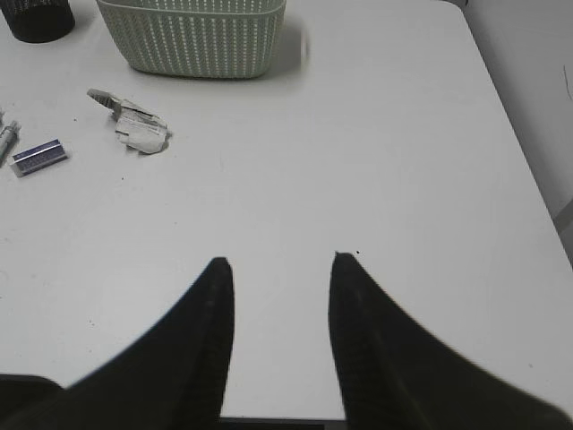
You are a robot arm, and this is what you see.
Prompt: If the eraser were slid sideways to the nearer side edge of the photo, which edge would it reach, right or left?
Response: Left

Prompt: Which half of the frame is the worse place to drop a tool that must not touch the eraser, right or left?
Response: Left

